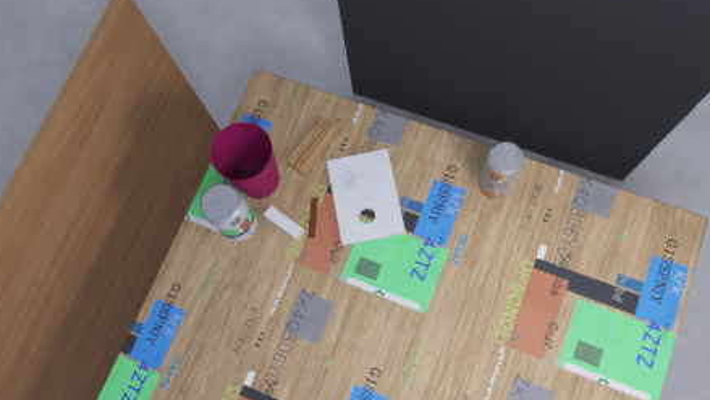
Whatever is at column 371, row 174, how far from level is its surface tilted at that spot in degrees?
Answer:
0°
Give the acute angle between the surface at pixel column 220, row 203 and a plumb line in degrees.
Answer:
90°
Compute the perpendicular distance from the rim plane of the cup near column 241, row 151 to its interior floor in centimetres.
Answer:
13.1 cm
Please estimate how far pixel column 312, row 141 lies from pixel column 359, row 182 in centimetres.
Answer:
11.0 cm
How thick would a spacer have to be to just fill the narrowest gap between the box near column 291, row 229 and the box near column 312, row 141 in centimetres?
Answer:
7.8 cm
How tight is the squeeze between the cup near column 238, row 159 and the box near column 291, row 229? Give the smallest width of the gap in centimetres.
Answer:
2.3 cm
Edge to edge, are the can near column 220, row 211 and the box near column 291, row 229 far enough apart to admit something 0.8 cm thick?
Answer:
Yes
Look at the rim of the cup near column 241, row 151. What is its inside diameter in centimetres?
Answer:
9.6 cm
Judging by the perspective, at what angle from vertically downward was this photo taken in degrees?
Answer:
18°
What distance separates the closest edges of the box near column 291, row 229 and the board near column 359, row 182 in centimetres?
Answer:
5.8 cm
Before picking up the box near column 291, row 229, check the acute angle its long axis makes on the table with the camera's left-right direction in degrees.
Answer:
37°
